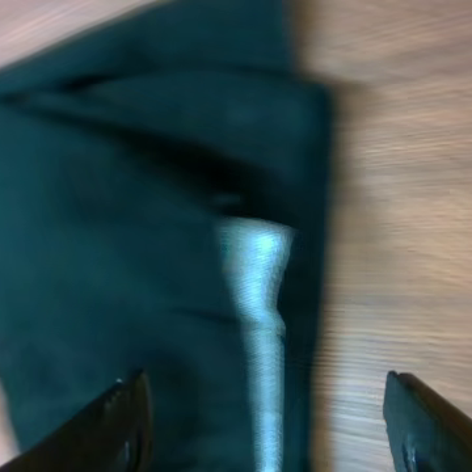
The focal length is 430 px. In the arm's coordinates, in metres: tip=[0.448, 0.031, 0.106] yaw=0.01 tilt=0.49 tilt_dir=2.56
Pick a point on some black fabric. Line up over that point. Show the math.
Black fabric: at (148, 131)
Where the gripper would land: (379, 272)
Gap right in the picture ~ -0.126 m
Gap up in the picture ~ 0.067 m
Picture right, in the arm's axes = (cos(yaw), sin(yaw)) = (cos(0.01), sin(0.01)) = (1.000, 0.010)
Picture up, in the arm's axes = (-sin(yaw), cos(yaw)) = (-0.010, 1.000)
Move = gap right * picture right + gap up * picture up = -0.126 * (1.000, 0.010) + 0.067 * (-0.010, 1.000) = (-0.127, 0.066) m
Target = tip + move = (0.448, 0.031) + (-0.127, 0.066) = (0.321, 0.097) m
Length of the move = sqrt((-0.127)**2 + 0.066**2) = 0.143 m
Lined up before the move (within 0.02 m)? 0.143 >= 0.02, so no
